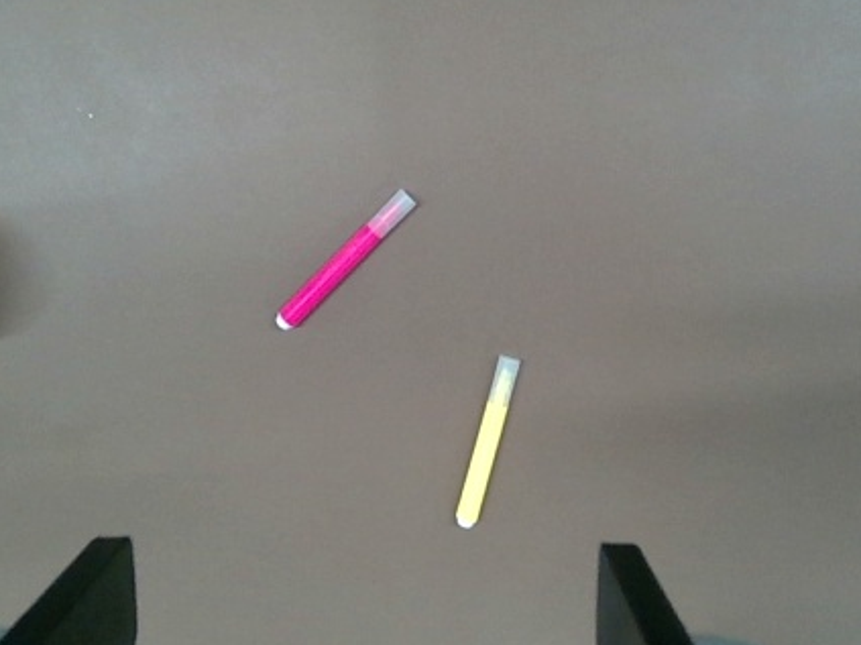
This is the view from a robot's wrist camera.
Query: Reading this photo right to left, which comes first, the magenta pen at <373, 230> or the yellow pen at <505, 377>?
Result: the yellow pen
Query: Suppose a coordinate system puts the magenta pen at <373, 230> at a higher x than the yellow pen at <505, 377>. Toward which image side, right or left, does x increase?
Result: left
